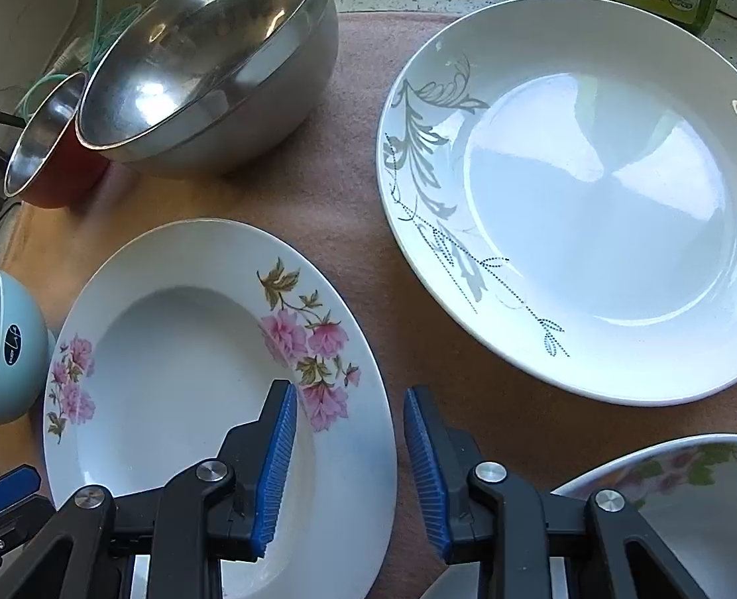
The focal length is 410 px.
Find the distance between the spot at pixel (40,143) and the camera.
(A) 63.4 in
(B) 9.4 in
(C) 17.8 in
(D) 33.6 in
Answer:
(B)
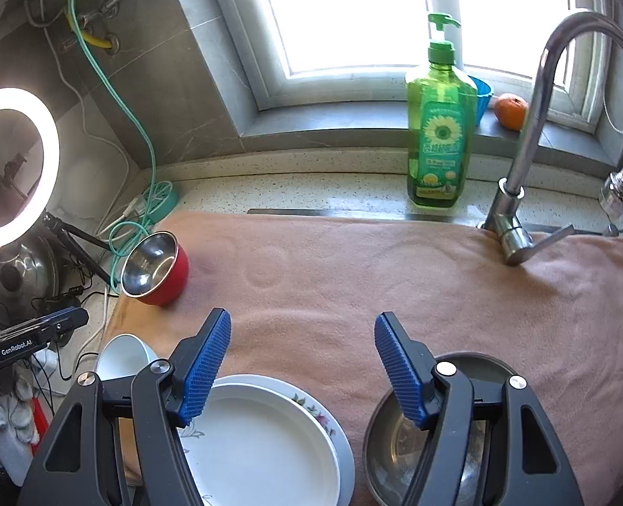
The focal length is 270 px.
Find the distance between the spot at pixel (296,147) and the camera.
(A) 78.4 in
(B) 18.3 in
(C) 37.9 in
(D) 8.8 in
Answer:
(B)
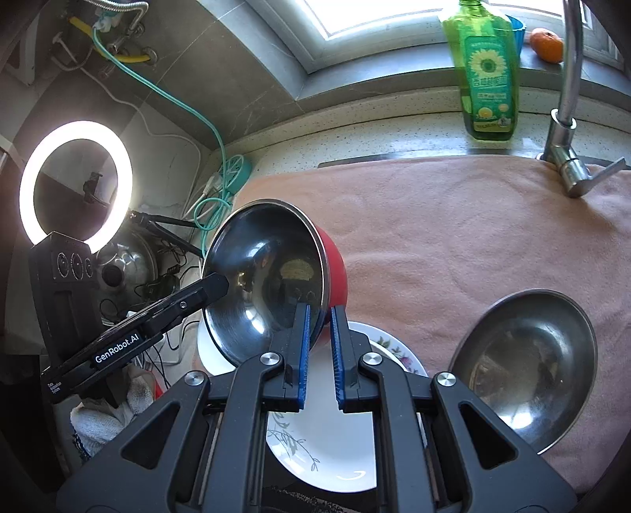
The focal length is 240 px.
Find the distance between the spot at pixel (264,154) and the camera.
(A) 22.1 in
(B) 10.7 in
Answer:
(A)
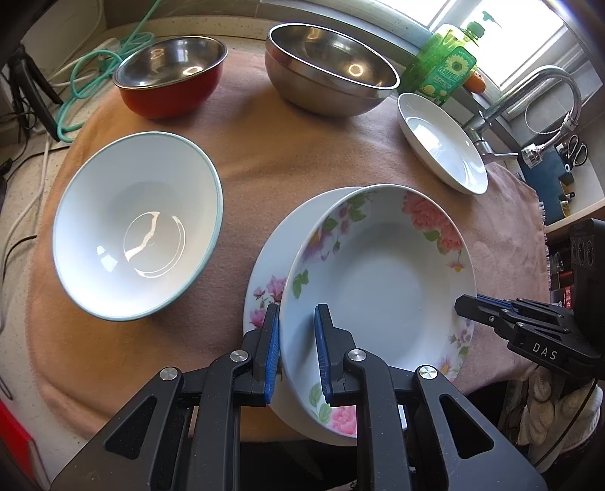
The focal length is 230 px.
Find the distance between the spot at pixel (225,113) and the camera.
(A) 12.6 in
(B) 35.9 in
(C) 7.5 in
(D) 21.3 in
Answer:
(C)
